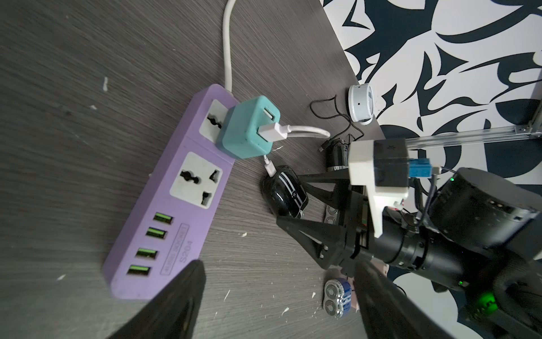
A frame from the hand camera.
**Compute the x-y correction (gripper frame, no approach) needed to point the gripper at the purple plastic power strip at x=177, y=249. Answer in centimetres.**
Left 7.0 centimetres and down 2.4 centimetres.

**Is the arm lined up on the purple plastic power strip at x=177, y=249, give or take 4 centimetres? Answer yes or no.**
No.

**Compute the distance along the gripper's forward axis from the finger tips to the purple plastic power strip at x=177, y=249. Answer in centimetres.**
3.2 centimetres.

